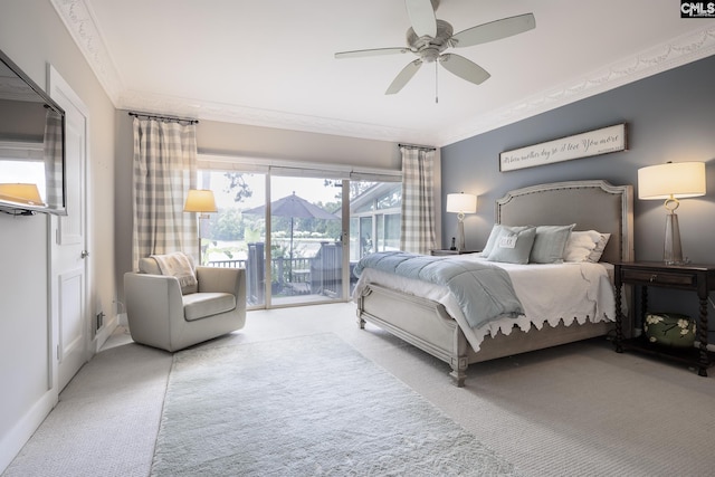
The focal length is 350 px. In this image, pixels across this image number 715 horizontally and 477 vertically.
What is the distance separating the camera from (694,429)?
1869mm

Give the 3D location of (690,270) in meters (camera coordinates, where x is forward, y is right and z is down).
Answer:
(2.58, 2.44, 0.24)

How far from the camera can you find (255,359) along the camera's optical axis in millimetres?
2912

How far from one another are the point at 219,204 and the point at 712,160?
4.99 m

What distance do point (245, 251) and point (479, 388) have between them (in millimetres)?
3416

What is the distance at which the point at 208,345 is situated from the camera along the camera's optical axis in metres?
3.26

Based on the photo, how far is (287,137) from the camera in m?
4.90

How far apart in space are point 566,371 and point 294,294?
11.3 ft

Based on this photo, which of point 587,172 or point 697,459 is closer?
point 697,459

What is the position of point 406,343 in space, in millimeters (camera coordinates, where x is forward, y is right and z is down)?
(3312, 457, 987)

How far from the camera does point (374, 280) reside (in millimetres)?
3582

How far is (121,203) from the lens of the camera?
4090 mm

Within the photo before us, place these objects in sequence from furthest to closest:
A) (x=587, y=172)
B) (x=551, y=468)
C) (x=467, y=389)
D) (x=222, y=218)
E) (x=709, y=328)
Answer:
(x=222, y=218), (x=587, y=172), (x=709, y=328), (x=467, y=389), (x=551, y=468)

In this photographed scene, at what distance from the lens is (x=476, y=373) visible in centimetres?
263

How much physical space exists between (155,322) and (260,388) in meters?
1.35

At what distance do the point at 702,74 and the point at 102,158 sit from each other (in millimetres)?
5436

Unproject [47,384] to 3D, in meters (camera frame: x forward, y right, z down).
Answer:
(2.07, -1.82, 0.86)

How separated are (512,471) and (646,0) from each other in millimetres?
3099

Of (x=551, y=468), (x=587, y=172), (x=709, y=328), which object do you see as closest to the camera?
(x=551, y=468)

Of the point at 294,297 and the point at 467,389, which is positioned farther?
the point at 294,297

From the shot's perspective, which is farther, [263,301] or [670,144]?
[263,301]

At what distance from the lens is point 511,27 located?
2.16 m

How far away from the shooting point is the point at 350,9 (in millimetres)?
2518
